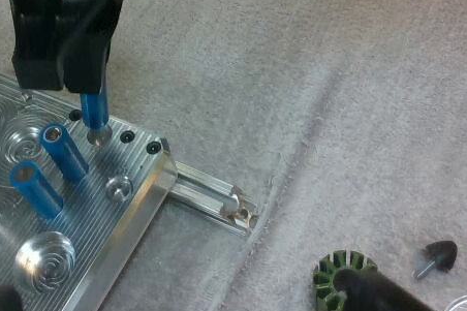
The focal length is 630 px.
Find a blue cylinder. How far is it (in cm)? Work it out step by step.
Position in the image: (27, 179)
Edge pixels: (26, 199), (47, 180)
Size in pixels = √((47 - 26)² + (199 - 180)²) = 28 px
Real size ≈ 1.7 cm
Depth = focal length · real size / size in pixels = 630 · 1.7 / 28 = 38.2 cm
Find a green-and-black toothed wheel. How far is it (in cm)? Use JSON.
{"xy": [330, 301], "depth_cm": 37.0}
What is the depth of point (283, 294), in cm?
41.4
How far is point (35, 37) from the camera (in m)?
0.300
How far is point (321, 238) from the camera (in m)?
0.429
